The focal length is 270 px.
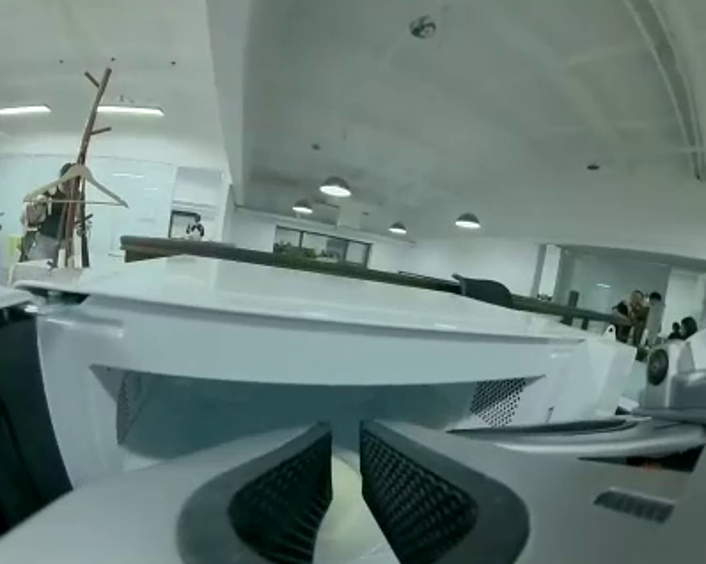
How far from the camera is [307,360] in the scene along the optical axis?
0.350ft

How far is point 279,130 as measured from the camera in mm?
3659

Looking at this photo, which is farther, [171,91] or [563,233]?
[563,233]

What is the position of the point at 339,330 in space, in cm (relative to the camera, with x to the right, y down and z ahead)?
(-0.5, 2.0, 10.7)

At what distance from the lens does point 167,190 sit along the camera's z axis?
3.817 m

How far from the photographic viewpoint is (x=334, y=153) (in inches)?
172.08

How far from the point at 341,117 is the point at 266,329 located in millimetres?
4000

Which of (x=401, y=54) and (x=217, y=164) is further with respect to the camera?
(x=217, y=164)

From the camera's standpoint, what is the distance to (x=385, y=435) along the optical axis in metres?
0.090

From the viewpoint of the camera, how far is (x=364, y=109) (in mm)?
3144

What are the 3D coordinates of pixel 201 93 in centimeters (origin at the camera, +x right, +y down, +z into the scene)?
(-210.8, -271.7, 304.0)

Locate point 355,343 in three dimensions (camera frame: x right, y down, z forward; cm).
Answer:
(0.1, 2.6, 11.2)

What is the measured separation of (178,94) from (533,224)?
20.405 feet

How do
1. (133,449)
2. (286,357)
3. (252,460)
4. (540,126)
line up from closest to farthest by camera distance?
1. (252,460)
2. (286,357)
3. (133,449)
4. (540,126)

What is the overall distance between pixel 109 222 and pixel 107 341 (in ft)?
16.714

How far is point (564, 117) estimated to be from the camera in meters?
2.370

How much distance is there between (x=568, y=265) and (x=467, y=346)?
6.692 metres

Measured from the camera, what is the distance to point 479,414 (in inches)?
9.18

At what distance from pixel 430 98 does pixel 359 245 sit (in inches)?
158.16

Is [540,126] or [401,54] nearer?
[401,54]

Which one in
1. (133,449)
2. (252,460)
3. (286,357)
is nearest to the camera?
(252,460)

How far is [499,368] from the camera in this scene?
0.152 meters

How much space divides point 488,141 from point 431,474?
13.767 ft
